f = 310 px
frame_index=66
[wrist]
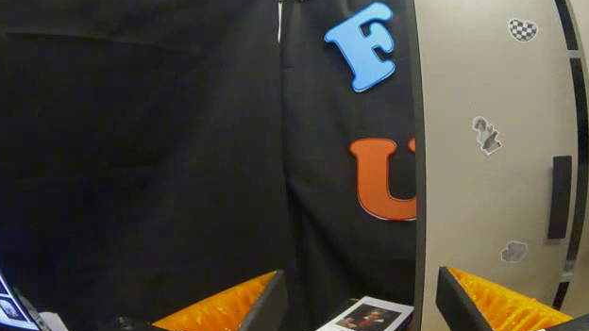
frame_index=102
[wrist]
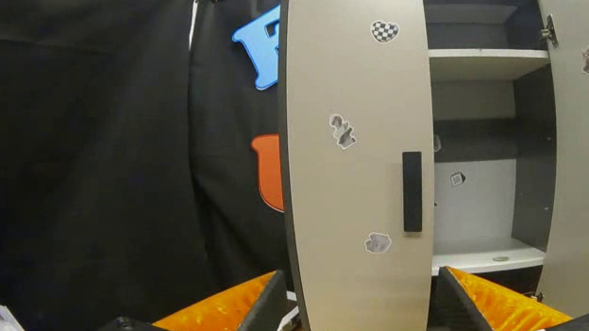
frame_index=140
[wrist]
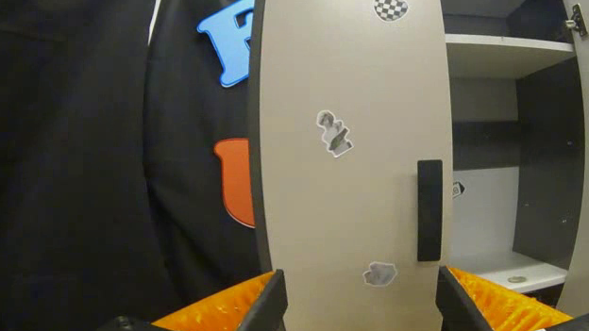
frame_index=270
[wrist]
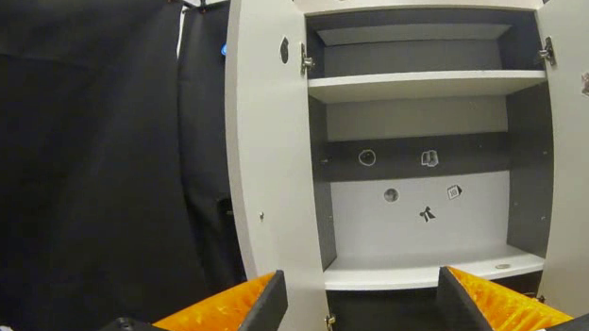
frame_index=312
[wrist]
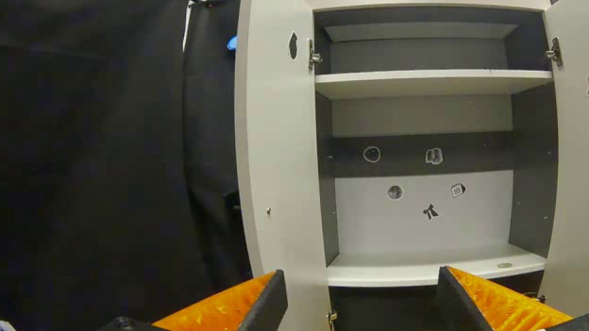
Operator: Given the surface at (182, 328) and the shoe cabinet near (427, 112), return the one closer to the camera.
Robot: the surface at (182, 328)
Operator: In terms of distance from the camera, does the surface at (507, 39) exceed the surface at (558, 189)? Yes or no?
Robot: yes
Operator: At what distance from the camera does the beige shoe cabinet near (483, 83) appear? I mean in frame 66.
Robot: 38.6 centimetres
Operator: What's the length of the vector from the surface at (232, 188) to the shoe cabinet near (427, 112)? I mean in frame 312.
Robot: 68.3 centimetres
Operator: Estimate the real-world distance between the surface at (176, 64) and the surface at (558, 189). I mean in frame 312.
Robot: 116.3 centimetres
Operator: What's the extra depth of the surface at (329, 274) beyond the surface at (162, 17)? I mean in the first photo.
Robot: 39.9 centimetres
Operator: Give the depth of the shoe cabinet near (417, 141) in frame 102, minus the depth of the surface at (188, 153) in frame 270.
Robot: -58.7 centimetres
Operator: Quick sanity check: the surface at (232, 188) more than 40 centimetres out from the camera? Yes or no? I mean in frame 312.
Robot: yes
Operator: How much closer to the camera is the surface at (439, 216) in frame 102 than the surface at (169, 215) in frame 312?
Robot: 25.6 centimetres
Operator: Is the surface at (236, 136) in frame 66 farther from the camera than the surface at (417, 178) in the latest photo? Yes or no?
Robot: yes
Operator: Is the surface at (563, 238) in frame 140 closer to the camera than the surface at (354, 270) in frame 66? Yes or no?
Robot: yes
